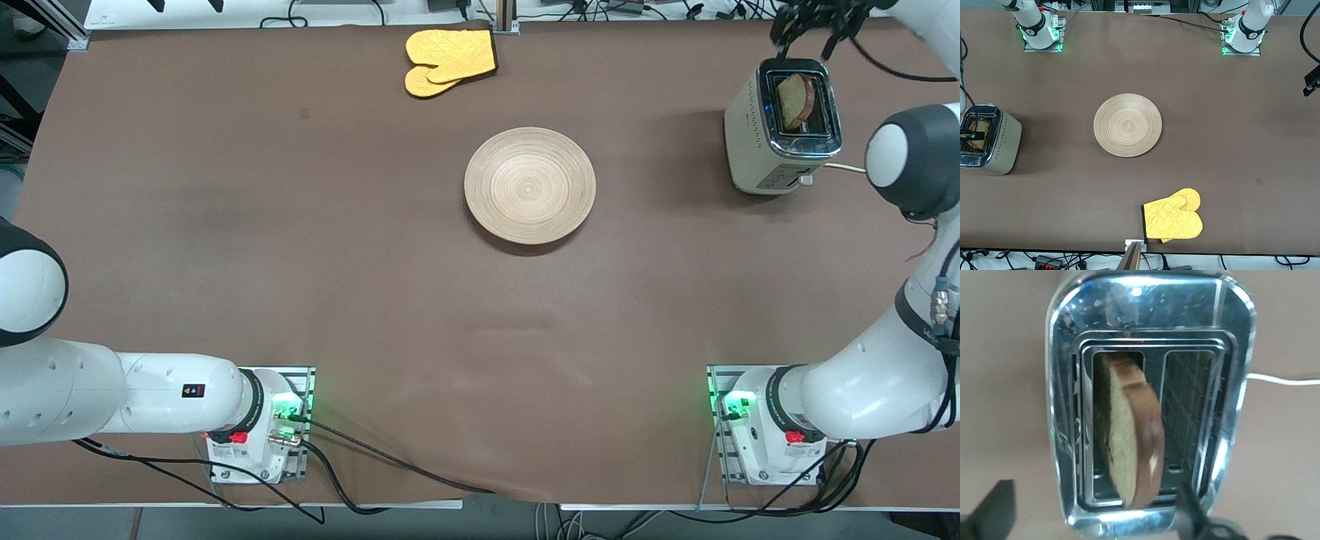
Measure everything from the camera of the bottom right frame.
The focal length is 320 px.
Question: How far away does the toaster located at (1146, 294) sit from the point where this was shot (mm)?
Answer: 207 millimeters

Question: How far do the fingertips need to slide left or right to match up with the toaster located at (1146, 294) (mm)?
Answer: Right: 29 millimeters

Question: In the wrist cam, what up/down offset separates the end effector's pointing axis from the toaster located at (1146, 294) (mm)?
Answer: Up: 108 millimeters

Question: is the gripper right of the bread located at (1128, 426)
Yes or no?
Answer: No

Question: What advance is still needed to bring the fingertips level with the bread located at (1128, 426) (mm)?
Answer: 49 millimeters

